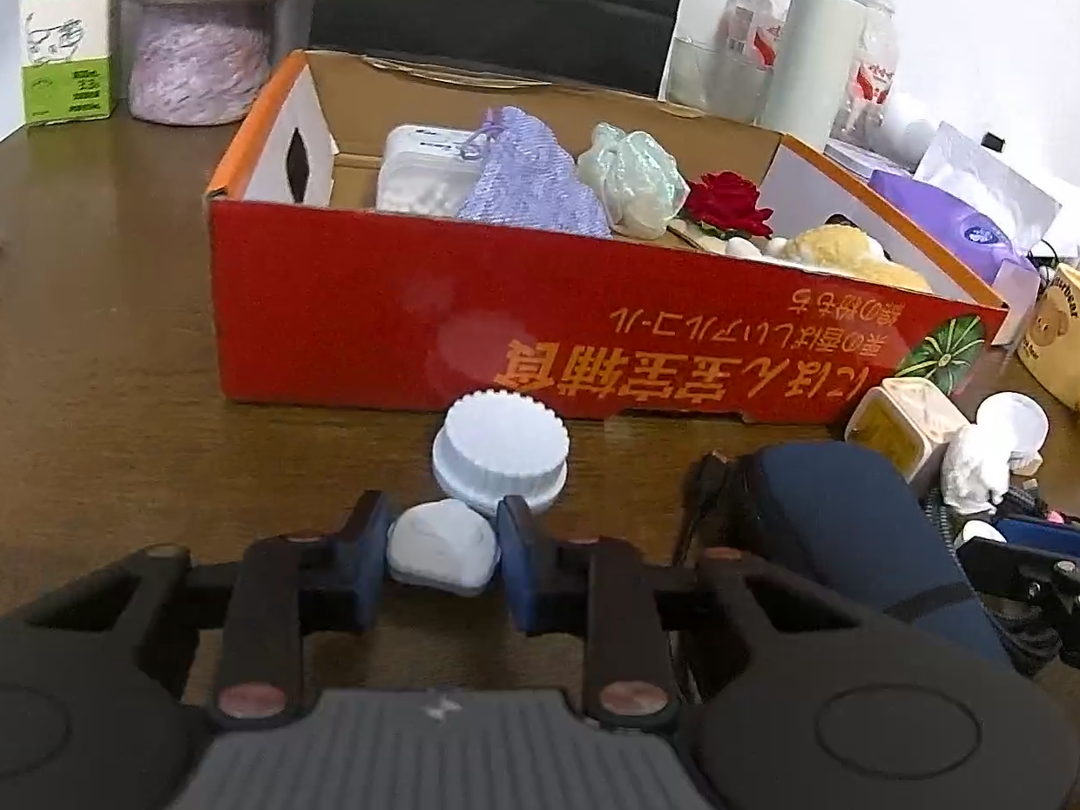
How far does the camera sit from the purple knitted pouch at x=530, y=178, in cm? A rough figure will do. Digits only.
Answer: 28
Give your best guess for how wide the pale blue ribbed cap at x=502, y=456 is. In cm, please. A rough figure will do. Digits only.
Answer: 4
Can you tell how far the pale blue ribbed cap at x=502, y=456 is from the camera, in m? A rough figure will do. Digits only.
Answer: 0.18
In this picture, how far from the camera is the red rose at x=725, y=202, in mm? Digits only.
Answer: 349
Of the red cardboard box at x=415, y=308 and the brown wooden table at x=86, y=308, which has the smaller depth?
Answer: red cardboard box
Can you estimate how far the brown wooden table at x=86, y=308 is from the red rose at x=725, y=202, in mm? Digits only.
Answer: 334
